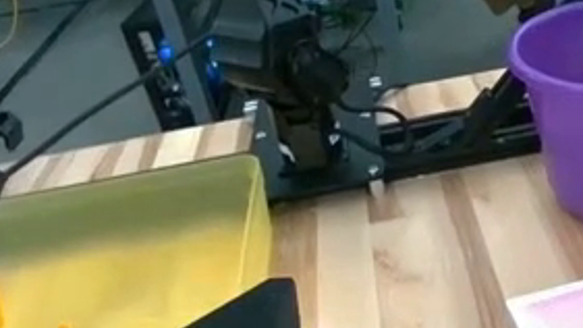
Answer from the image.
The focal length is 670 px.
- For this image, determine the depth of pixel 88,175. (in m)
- approximately 0.779 m
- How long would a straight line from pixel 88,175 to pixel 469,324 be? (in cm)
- approximately 48.7 cm
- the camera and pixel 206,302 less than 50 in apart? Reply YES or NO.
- YES
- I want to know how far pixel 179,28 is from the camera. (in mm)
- approximately 1997 mm
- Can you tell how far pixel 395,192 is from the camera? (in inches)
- approximately 23.4 in
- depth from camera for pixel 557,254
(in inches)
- approximately 18.4 in
